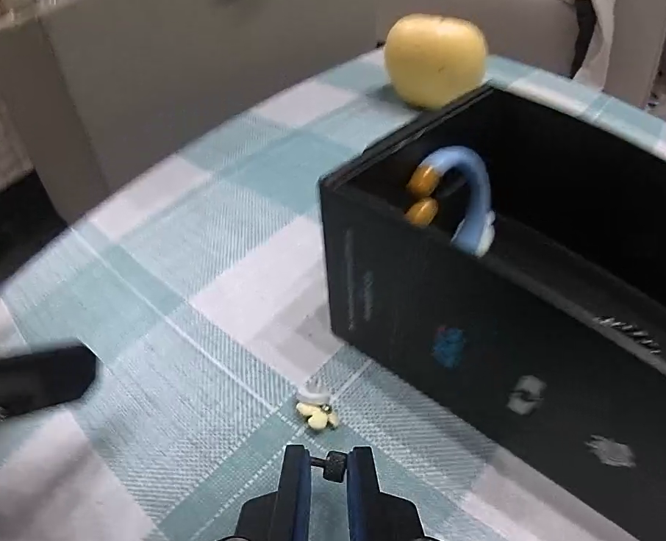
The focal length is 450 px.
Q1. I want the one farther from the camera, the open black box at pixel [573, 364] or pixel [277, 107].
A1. Pixel [277, 107], I'd say.

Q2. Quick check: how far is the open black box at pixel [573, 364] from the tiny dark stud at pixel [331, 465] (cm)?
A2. Straight line: 7.2 cm.

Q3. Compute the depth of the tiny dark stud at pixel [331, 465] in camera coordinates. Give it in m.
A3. 0.120 m or so.

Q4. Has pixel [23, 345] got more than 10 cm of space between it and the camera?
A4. Yes

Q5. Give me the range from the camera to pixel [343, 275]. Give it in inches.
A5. 6.0 in, roughly.

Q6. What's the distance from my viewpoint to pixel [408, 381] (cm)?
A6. It's 16.2 cm away.

